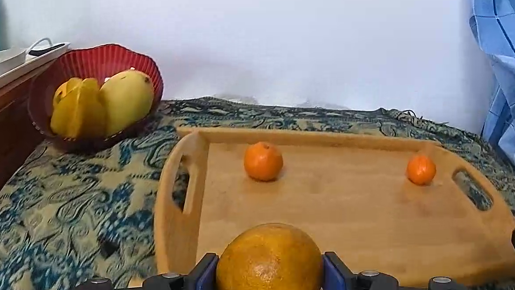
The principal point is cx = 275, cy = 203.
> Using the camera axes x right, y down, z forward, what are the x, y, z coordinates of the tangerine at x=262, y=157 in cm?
(-0.9, -2.2, 33.5)
